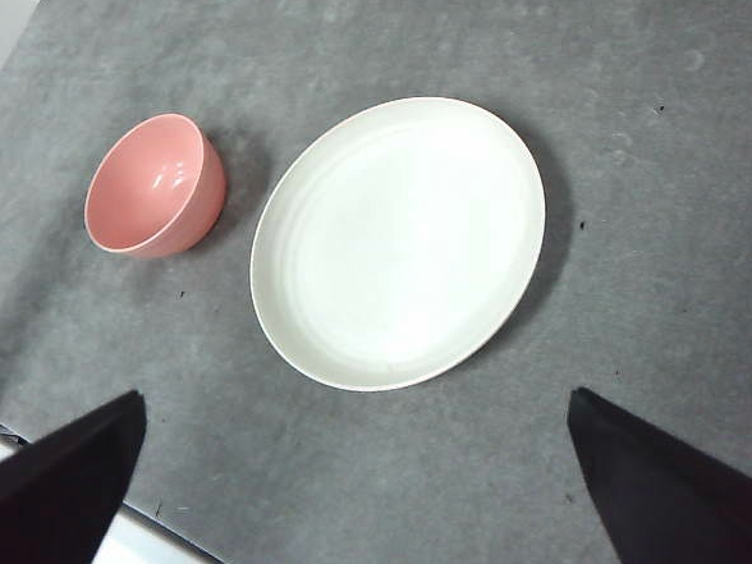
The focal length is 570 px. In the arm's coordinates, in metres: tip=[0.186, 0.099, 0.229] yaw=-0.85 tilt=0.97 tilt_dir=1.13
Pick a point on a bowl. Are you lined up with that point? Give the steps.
Bowl: pixel (155, 200)
Where the gripper would land if lowered straight down: (565, 506)
Offset right in the image ≈ -0.297 m
Offset up in the image ≈ 0.253 m
Image right, in the arm's axes = (cos(yaw), sin(yaw)) = (cos(-0.85), sin(-0.85)) = (0.660, -0.751)
Image up, in the arm's axes = (-sin(yaw), cos(yaw)) = (0.751, 0.660)
Move = offset right * image right + offset up * image up = -0.297 * (0.660, -0.751) + 0.253 * (0.751, 0.660) = (-0.006, 0.390) m
New position = tip + move = (0.186, 0.099) + (-0.006, 0.390) = (0.180, 0.489) m
Distance to move = sqrt((-0.006)^2 + 0.390^2) = 0.390 m
Lined up (within 0.02 m)? 0.390 >= 0.02, so no
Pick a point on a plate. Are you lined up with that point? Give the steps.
Plate: pixel (399, 238)
Where the gripper would land if lowered straight down: (565, 506)
Offset right in the image ≈ -0.075 m
Offset up in the image ≈ 0.163 m
Image right, in the arm's axes = (cos(yaw), sin(yaw)) = (cos(-0.85), sin(-0.85)) = (0.660, -0.751)
Image up, in the arm's axes = (-sin(yaw), cos(yaw)) = (0.751, 0.660)
Move = offset right * image right + offset up * image up = -0.075 * (0.660, -0.751) + 0.163 * (0.751, 0.660) = (0.073, 0.164) m
New position = tip + move = (0.186, 0.099) + (0.073, 0.164) = (0.259, 0.263) m
Distance to move = sqrt(0.073^2 + 0.164^2) = 0.180 m
Lined up (within 0.02 m)? 0.180 >= 0.02, so no
